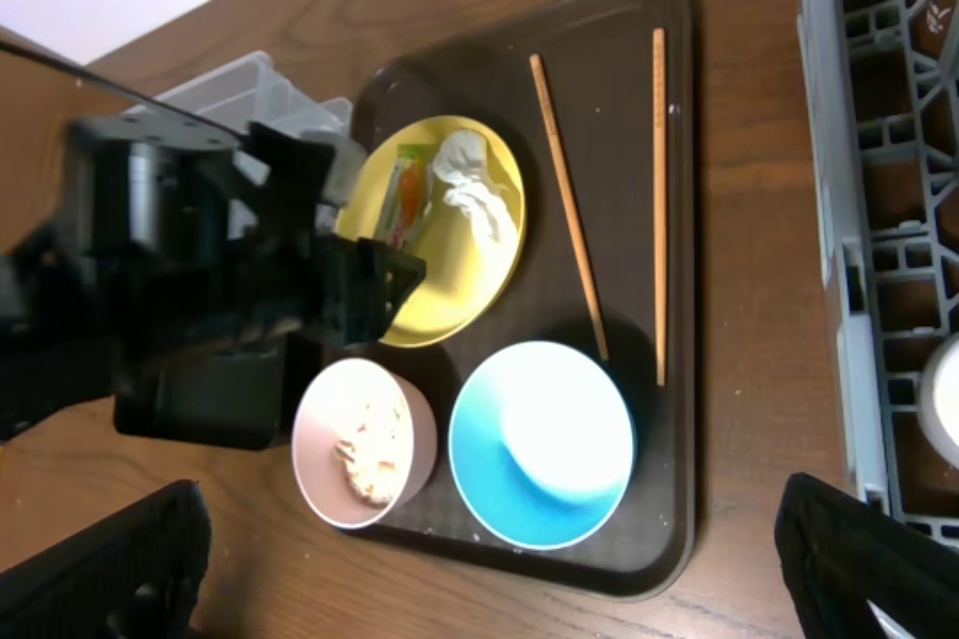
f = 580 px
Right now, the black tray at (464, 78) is 17 inches from the gripper tips.
